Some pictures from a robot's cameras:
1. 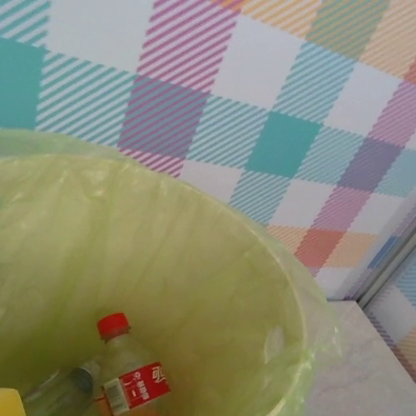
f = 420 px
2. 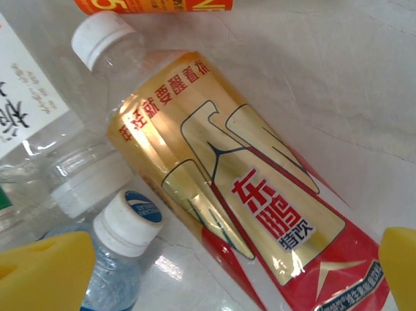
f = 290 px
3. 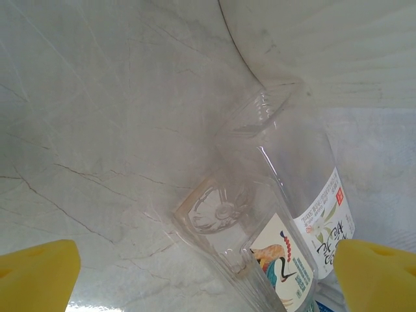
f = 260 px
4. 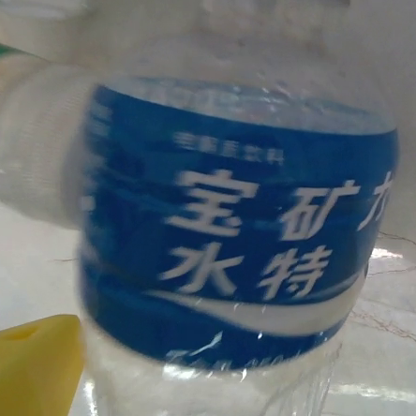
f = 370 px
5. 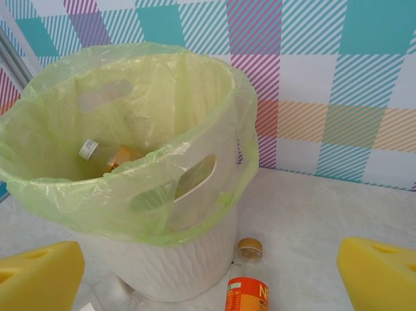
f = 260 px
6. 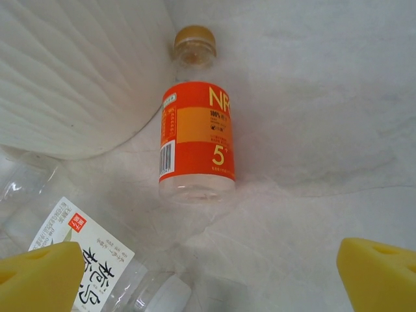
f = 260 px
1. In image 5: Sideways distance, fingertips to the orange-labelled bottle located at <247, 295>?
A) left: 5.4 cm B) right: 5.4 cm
B)
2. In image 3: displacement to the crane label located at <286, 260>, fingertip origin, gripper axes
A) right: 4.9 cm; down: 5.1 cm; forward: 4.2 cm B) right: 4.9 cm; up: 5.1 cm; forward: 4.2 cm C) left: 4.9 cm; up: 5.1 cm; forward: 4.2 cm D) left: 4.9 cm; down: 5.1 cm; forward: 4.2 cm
A)
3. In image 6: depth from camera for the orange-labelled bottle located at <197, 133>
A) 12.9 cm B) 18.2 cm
B)
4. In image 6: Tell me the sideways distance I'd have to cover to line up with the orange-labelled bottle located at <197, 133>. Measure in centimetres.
left: 0.7 cm
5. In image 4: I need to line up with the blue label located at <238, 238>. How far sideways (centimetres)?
left: 0.3 cm
